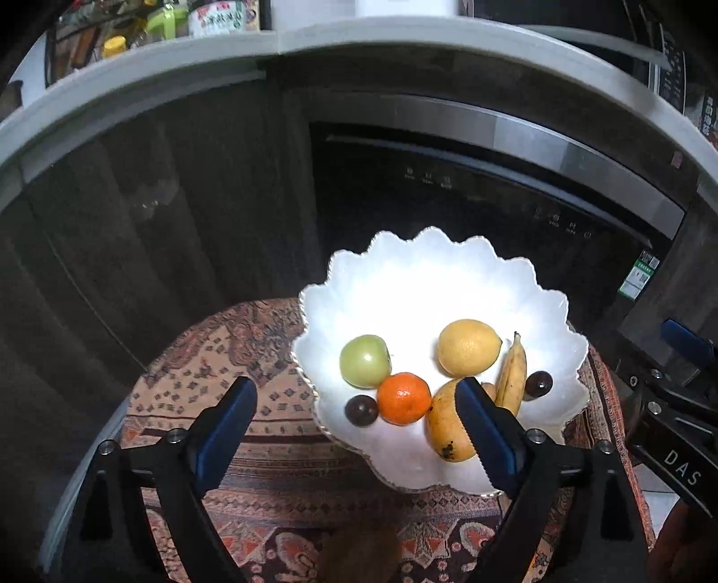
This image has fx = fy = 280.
1. From the point of view of a person staring straight into this camera, is the banana toward their right or left?
left
2. Cutting a strip off one side of this photo to lose the banana but keep the small dark round fruit at <360, 410>, which side should I cut, left or right?
right
